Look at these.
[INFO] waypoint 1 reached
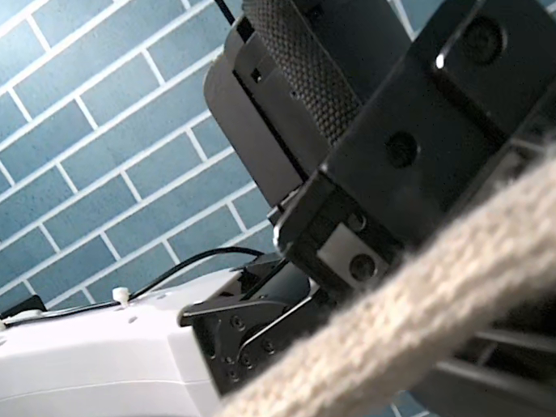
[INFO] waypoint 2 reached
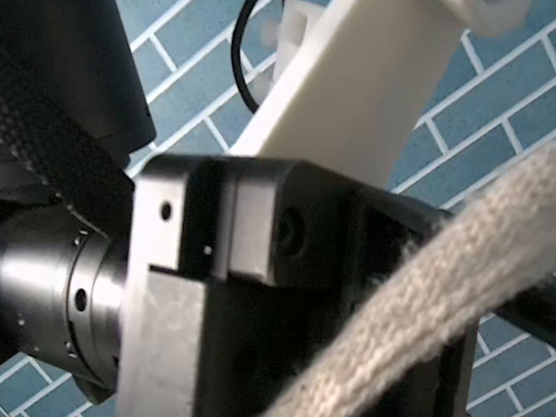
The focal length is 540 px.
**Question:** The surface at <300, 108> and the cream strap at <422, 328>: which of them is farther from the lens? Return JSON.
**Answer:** {"estimate": "surface at <300, 108>"}

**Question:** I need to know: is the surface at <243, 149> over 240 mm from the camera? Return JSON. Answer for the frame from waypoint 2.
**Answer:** {"estimate": false}

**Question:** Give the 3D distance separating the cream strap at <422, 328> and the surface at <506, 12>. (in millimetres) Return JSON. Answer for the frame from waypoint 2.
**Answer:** {"estimate_mm": 64}

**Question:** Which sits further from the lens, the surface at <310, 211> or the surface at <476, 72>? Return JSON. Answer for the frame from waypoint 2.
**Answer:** {"estimate": "surface at <476, 72>"}

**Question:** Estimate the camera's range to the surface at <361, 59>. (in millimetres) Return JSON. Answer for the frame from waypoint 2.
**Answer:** {"estimate_mm": 110}

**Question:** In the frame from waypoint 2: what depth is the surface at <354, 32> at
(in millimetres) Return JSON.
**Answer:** {"estimate_mm": 106}

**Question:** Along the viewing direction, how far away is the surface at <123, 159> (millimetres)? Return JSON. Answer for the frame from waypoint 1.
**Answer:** {"estimate_mm": 672}

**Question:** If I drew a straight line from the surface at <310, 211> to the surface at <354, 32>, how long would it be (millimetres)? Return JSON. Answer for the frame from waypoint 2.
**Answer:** {"estimate_mm": 34}

